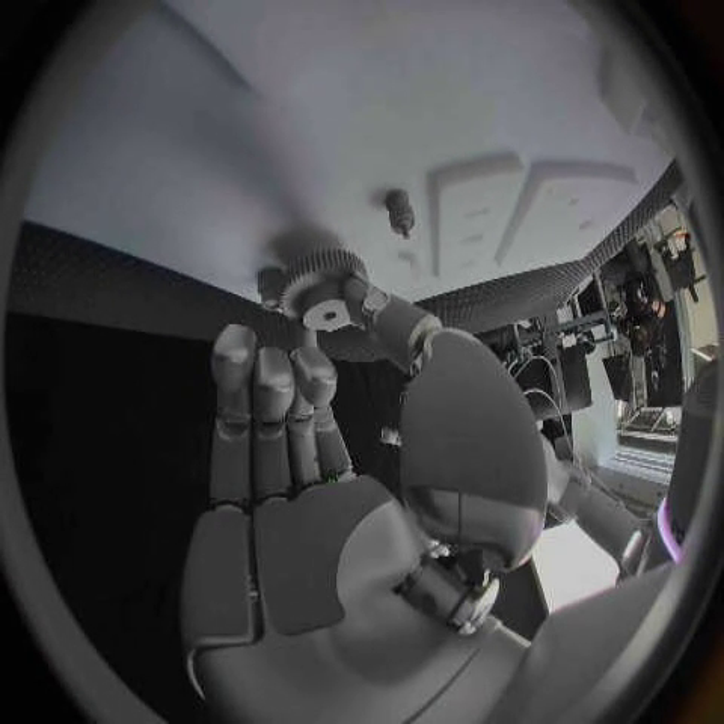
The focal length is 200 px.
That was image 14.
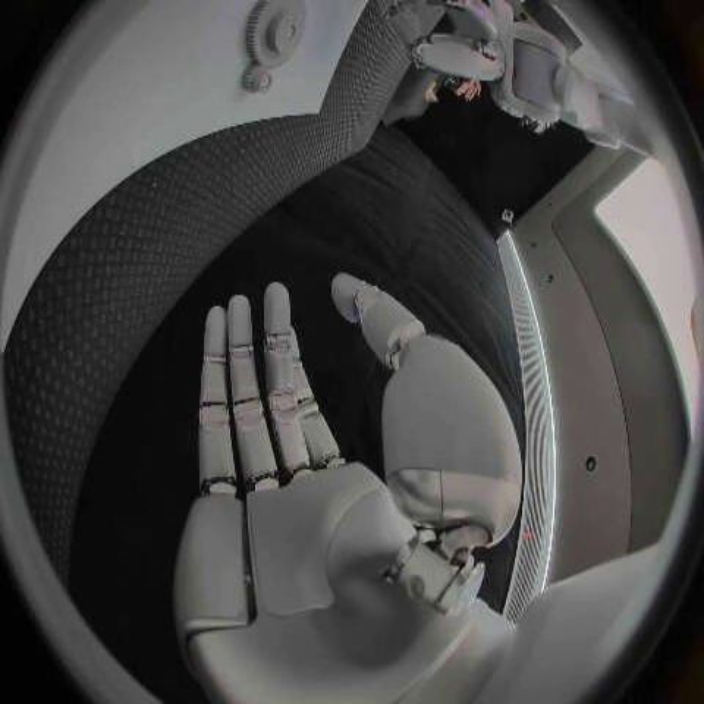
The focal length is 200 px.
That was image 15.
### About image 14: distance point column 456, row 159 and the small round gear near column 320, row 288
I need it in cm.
9.5

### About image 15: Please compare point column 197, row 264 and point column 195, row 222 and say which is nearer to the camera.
point column 195, row 222

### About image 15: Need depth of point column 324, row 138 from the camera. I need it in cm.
29.5

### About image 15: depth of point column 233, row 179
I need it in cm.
17.1

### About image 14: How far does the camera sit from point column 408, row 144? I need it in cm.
6.8

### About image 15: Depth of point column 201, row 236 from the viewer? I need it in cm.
17.6

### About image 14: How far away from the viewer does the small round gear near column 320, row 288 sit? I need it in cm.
12.0

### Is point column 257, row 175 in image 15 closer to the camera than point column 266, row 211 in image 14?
No

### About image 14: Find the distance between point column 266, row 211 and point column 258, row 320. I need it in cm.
15.3

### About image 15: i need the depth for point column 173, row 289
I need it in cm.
17.3

